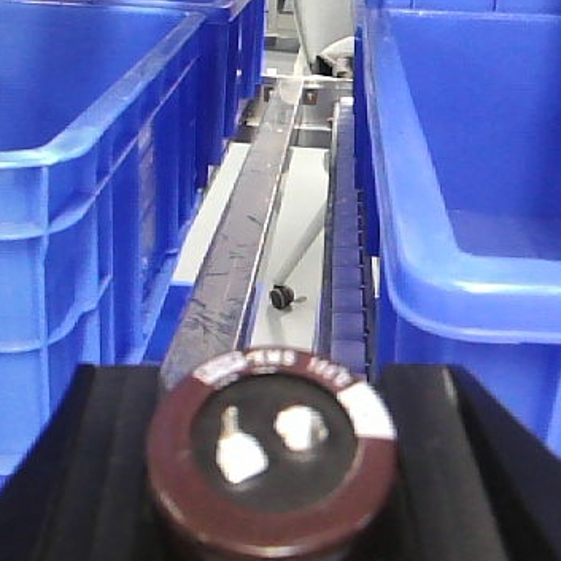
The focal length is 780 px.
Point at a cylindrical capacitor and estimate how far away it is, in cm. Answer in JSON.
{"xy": [274, 444], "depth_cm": 8.7}
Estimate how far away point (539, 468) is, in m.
0.082
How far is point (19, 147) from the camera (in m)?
0.649
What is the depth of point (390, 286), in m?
0.220
